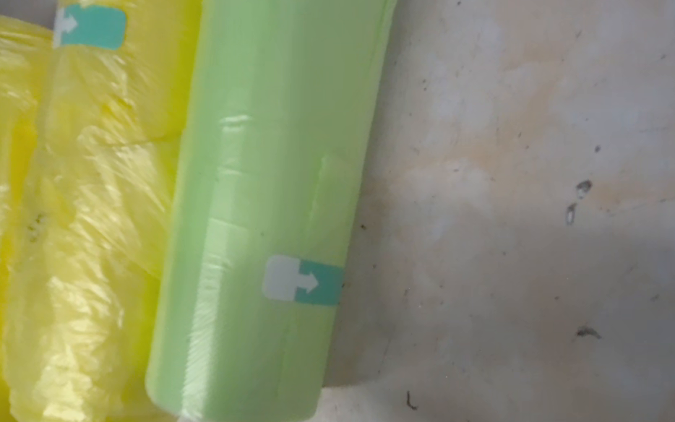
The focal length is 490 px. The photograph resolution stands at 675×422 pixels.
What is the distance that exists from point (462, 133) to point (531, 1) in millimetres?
38

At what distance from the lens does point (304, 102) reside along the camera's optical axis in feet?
0.384

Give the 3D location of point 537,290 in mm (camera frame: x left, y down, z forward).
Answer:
(-55, 21, 130)

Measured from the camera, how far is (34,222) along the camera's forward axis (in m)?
0.133

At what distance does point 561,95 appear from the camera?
0.135m

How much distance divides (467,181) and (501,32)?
0.040 metres

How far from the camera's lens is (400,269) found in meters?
0.144

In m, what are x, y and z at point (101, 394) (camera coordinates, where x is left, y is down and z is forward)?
(0.063, 0.046, 0.128)

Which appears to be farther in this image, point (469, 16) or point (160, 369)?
point (469, 16)

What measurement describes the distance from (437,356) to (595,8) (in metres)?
0.098

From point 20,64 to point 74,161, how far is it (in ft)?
0.141

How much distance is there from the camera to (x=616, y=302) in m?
0.123

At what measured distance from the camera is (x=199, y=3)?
0.135m

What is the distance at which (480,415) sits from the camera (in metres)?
0.131

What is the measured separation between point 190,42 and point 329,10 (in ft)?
0.131

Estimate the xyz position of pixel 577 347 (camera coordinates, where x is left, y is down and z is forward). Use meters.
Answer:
(-0.064, 0.034, 0.125)

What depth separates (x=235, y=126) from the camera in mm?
116

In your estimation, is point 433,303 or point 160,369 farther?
point 433,303

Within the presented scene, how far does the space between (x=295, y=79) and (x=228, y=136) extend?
0.020 metres

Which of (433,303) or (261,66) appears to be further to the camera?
(433,303)

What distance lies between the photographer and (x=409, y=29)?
15.2 cm
